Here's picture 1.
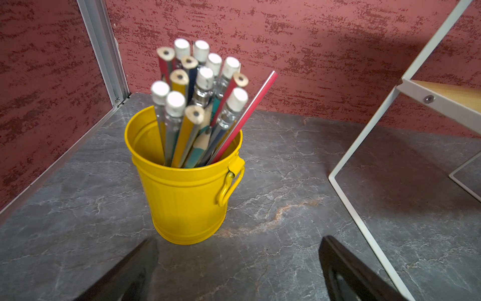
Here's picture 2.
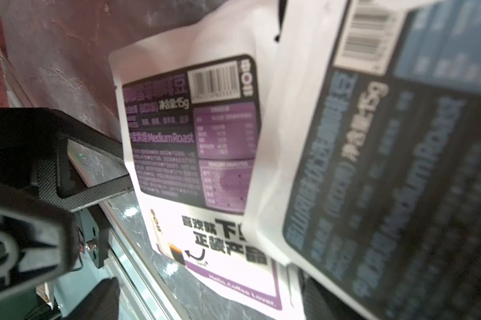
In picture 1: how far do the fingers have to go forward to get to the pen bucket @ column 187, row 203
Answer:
0.043 m
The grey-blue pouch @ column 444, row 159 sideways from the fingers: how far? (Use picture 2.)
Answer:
0.047 m right
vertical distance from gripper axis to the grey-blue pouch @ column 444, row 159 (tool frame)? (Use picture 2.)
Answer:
0.062 m up
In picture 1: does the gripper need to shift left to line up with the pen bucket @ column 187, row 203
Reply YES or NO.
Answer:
YES
